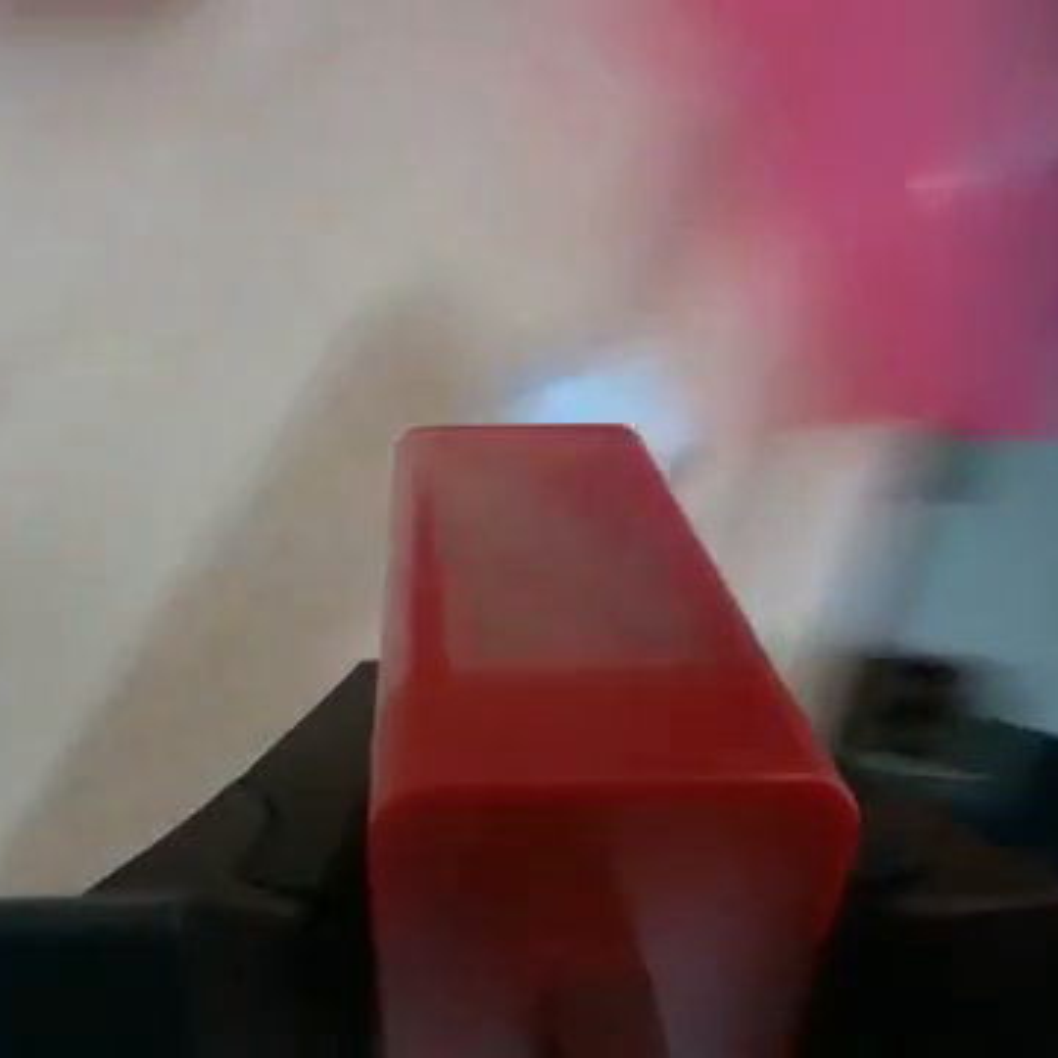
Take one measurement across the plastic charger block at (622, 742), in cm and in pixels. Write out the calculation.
Real span ≈ 2.8 cm
Edge pixels: (374, 742), (812, 742)
Span in pixels = 812 − 374 = 438 px
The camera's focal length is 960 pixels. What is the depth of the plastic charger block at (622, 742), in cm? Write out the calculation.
Depth = focal length × real span ÷ span in pixels = 960 × 2.8 ÷ 438 = 6.1 cm
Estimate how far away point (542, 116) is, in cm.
22.9
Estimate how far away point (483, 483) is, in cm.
10.0
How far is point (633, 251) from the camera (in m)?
0.254
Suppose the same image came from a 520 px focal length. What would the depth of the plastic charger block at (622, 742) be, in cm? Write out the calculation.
Depth = focal length × real span ÷ span in pixels = 520 × 2.8 ÷ 438 = 3.3 cm
